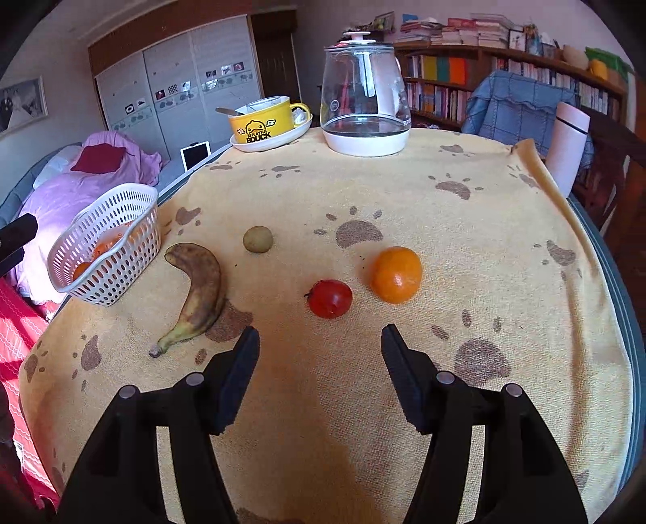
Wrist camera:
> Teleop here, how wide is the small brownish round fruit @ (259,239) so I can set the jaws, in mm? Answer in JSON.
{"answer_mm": 29}
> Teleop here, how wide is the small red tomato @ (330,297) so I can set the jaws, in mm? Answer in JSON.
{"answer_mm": 29}
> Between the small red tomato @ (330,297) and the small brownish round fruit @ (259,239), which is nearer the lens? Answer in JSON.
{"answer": "small red tomato"}
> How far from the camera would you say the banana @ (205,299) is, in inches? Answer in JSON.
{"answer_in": 6.9}
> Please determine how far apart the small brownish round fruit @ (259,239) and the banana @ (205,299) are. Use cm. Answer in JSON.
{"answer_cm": 7.6}
